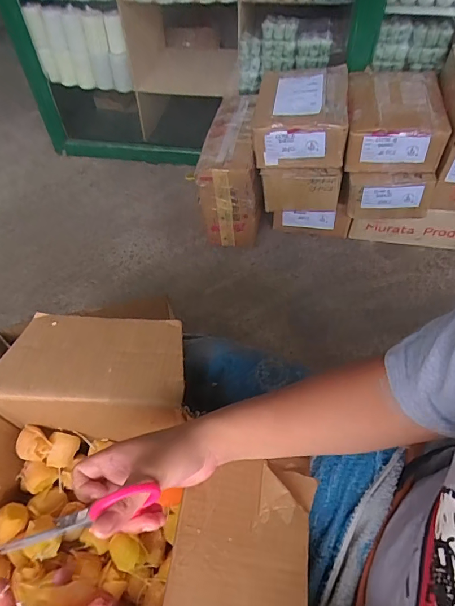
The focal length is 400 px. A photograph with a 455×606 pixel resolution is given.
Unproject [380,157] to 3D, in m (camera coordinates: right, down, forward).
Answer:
(0.453, -0.433, 1.199)

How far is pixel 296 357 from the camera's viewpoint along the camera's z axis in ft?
3.76

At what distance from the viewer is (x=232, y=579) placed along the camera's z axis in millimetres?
333

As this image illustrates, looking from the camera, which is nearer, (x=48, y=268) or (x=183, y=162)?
(x=48, y=268)

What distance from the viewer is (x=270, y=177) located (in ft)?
3.91

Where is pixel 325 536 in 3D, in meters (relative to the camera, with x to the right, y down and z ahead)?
(0.095, 0.227, 0.394)

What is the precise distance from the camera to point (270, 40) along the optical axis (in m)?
1.21

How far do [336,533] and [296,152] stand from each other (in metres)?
1.00

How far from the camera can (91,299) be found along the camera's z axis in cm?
129.4

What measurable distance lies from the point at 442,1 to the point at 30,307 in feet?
6.17

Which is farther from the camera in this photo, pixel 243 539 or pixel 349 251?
pixel 349 251

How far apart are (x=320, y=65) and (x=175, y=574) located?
1521 millimetres

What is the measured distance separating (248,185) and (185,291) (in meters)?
0.39

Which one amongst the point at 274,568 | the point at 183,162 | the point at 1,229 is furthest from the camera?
the point at 183,162

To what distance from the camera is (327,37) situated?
52.96 inches

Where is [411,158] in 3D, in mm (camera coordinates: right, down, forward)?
(553, -433, 1212)

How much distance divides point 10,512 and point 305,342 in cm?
86.2

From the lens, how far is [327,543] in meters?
0.39

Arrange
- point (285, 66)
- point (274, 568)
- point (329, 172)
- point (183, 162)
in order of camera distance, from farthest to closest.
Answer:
1. point (183, 162)
2. point (285, 66)
3. point (329, 172)
4. point (274, 568)

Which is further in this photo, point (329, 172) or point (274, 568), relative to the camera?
point (329, 172)

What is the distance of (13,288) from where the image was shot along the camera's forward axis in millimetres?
1319

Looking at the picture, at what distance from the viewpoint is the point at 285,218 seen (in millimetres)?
1346

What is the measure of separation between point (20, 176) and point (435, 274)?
1647 millimetres
